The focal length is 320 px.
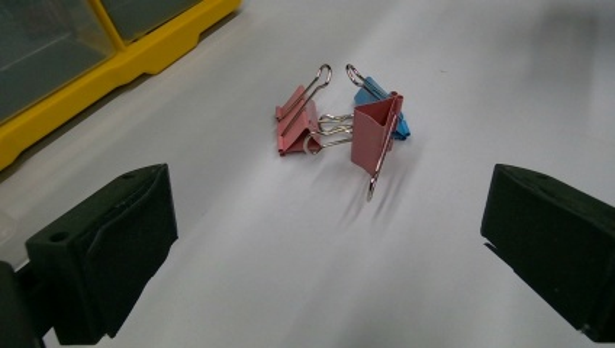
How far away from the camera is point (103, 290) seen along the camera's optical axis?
63 mm

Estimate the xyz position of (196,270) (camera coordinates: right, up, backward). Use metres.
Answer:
(-0.056, -0.048, -0.158)

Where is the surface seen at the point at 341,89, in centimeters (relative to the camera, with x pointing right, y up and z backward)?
(2.6, 6.4, -23.9)

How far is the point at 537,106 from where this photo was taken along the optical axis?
21.5cm

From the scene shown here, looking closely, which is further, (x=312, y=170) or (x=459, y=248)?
(x=312, y=170)

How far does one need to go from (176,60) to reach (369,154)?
7.86 inches

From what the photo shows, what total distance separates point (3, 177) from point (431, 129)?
28.1cm

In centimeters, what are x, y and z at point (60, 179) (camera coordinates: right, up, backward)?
(-15.8, -0.3, -20.0)

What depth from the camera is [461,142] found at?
19.9cm

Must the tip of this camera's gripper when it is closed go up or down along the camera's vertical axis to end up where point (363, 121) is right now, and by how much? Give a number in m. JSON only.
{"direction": "up", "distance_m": 0.035}

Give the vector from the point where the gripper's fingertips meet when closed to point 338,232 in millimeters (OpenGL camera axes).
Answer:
(7, -23, -53)

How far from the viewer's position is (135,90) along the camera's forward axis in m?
0.253

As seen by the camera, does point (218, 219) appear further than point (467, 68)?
No

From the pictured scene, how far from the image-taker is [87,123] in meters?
0.231

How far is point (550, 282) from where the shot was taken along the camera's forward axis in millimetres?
66

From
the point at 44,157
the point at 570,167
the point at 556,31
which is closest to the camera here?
the point at 570,167

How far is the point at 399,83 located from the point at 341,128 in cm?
6.6

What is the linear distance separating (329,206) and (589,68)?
23.1 centimetres

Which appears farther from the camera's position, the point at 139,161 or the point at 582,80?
the point at 582,80

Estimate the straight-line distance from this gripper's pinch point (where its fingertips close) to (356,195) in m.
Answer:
0.069

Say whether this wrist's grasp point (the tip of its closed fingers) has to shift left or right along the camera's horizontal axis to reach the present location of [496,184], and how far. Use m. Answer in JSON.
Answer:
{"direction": "right", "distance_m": 0.037}

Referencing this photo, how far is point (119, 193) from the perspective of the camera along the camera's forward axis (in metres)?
0.074

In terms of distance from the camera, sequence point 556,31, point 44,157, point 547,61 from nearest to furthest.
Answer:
point 44,157, point 547,61, point 556,31

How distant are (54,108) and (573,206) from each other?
275mm

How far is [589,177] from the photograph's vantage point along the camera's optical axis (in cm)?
17.8

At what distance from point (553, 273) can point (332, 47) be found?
0.248 meters

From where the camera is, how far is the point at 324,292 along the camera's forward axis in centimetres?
14.8
